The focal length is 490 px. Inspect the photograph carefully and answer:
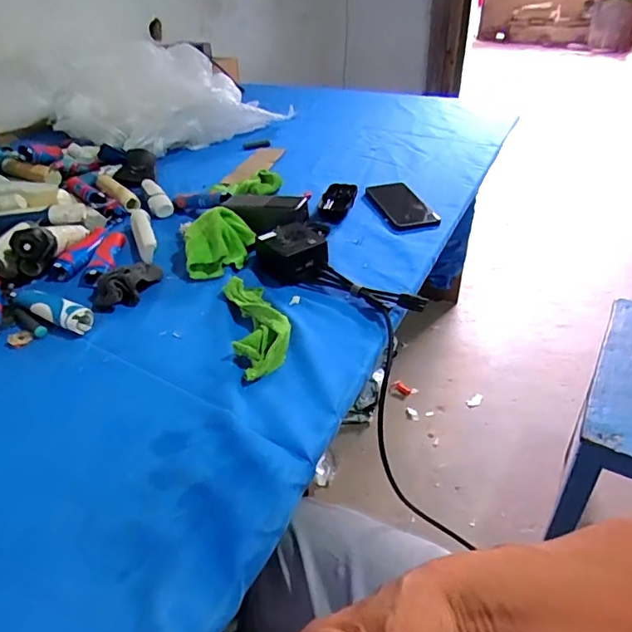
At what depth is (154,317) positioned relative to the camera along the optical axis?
608mm

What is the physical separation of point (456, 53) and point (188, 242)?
2172mm

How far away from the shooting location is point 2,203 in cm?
72.6

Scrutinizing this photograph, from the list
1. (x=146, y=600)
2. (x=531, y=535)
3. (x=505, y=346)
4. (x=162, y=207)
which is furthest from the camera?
(x=505, y=346)

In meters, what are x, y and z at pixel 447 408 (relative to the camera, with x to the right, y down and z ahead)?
(0.347, 0.244, 1.292)

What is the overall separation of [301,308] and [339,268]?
95mm

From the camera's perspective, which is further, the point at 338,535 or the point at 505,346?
the point at 505,346

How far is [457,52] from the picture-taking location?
231.1 cm

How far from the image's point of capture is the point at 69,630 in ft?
1.069

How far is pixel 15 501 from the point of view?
1.345 feet

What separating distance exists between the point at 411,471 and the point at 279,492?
81.9 cm

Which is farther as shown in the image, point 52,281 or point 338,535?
point 52,281

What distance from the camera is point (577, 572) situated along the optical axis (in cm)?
30.2

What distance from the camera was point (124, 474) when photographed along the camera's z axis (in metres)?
0.429

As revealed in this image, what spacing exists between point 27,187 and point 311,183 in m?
0.486

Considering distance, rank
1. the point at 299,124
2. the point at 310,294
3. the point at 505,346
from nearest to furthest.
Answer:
1. the point at 310,294
2. the point at 299,124
3. the point at 505,346

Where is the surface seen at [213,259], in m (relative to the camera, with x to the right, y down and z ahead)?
(-0.141, -0.077, 0.669)

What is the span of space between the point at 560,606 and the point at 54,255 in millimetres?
680

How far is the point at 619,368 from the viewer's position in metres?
0.791

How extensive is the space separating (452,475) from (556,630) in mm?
884

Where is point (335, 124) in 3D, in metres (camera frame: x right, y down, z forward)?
(0.046, -0.457, 1.163)

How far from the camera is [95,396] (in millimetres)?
508
